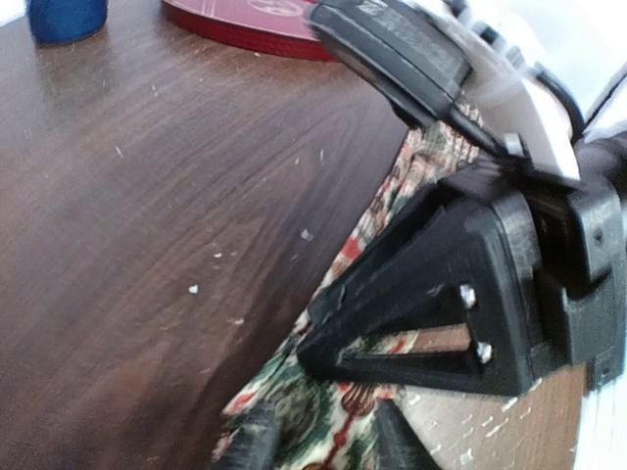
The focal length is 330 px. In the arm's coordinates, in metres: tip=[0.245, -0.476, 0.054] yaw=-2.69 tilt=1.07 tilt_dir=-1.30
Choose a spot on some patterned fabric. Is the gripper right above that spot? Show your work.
Patterned fabric: at (327, 418)
Going straight down, the gripper lands at: (299, 420)
Gap right in the image ≈ 0.012 m
Gap up in the image ≈ 0.001 m
Image right, in the arm's axes = (cos(yaw), sin(yaw)) = (cos(-2.69), sin(-2.69)) = (-0.900, -0.436)
Image up, in the arm's axes = (-sin(yaw), cos(yaw)) = (0.436, -0.900)
Move = gap right × image right + gap up × image up = 0.012 × (-0.900, -0.436) + 0.001 × (0.436, -0.900) = (-0.010, -0.006) m
Goal = tip + move = (0.245, -0.476) + (-0.010, -0.006) = (0.235, -0.482) m
Length of the move = √((-0.010)² + (-0.006)²) = 0.012 m
Lined up (within 0.02 m)? 0.012 < 0.02, so yes
